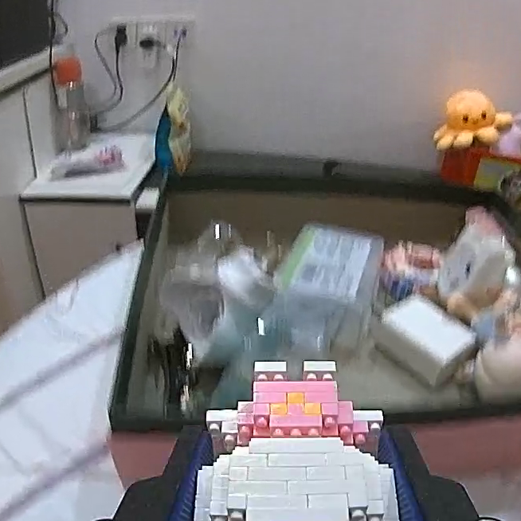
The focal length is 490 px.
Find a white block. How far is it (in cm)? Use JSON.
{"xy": [414, 332], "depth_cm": 28.1}
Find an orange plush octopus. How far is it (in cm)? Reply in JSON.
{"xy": [472, 113], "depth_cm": 112.0}
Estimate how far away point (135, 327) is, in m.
0.236
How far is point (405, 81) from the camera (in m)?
1.228
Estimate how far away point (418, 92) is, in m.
1.245
